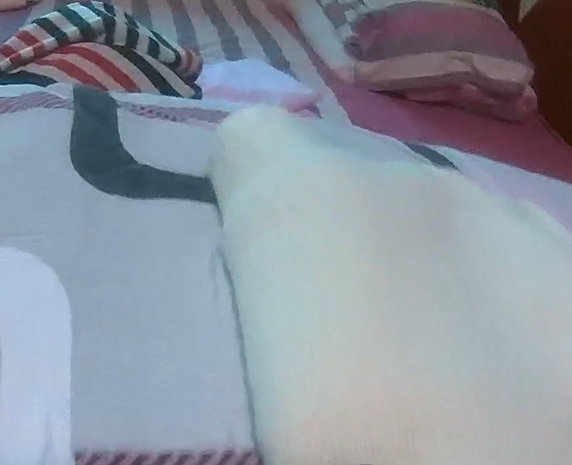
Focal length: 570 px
Question: Please tell me the depth of the spot at <552, 161> as seen from the camera. I need it in inches. Use a full sentence.
Answer: The spot at <552, 161> sits 48.8 inches from the camera.

Question: Please tell me the depth of the spot at <328, 88> as seen from the camera. I need it in inches. Use a full sentence.
Answer: The distance between the lens and the spot at <328, 88> is 47.0 inches.

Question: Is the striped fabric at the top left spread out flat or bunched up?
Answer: It is bunched up in a heap.

Question: Ranking the point near <413, 304> and the spot at <513, 252> by distance from the camera, which comes out farther? Use a full sentence.
Answer: Of the two, the point near <413, 304> and the spot at <513, 252>, the farther is the spot at <513, 252>.

Question: Distance of the spot at <293, 183> from the lens in inches? Use a full sentence.
Answer: From the viewpoint of this photo, the spot at <293, 183> is 9.1 inches away.

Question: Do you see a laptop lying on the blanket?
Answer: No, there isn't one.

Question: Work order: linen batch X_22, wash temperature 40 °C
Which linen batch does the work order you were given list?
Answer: Batch X_22

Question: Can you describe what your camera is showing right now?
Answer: A pale cream cloth lies over a grey and white blanket with dark markings, with striped fabrics and pink and mauve bedding behind it.

